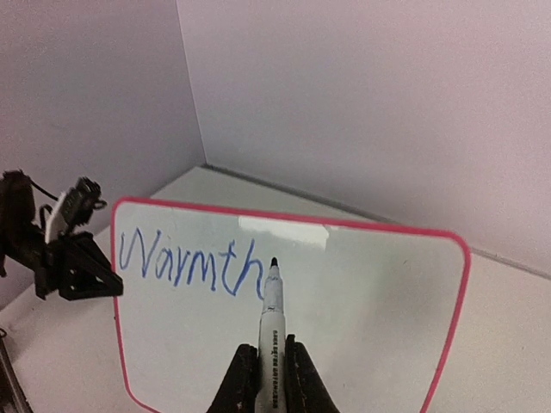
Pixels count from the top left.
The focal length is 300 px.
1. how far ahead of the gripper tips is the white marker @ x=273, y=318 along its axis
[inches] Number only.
0.5
